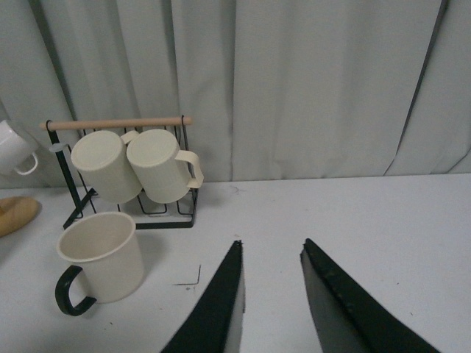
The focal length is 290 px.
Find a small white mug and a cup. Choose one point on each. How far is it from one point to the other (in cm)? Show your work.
Small white mug: pixel (156, 157), depth ≈ 41.2 cm
Cup: pixel (100, 246), depth ≈ 42.2 cm
Offset in the image plane ≈ 15.3 cm
Depth offset = 42.2 - 41.2 = 1.0 cm
Total distance = √(offset in the image plane² + depth offset²) = √(15.3² + 1.0²) = 15.3 cm
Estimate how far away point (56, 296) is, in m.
0.319
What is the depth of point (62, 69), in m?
0.502
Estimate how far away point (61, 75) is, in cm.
50.8
